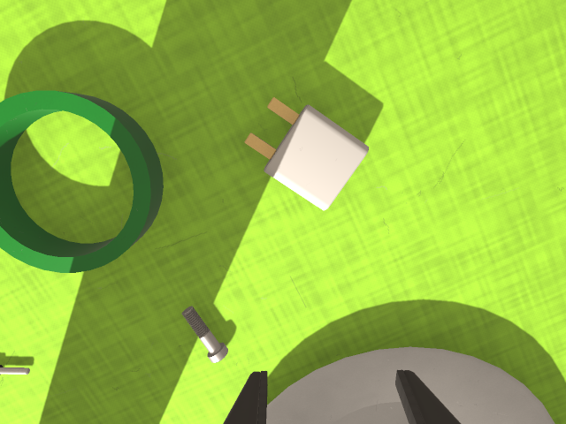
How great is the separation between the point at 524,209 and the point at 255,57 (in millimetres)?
179

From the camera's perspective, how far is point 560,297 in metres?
0.250

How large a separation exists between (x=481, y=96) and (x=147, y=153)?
184 mm

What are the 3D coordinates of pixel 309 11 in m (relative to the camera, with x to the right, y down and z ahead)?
(0.014, -0.105, 0.208)

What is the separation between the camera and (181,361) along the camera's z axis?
0.254m

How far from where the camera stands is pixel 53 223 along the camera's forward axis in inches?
9.09

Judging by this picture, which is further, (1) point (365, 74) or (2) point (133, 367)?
(2) point (133, 367)

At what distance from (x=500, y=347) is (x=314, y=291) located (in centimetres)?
12.8

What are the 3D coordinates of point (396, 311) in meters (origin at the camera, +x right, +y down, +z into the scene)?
(0.071, 0.062, 0.249)

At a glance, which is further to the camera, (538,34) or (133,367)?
(133,367)

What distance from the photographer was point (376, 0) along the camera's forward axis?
0.683 ft

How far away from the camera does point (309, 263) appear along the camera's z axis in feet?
0.789

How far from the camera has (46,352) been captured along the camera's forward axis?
9.83 inches

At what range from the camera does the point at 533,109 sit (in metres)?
0.223

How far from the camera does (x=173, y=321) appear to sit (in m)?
0.247

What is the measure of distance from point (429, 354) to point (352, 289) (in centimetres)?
5.9

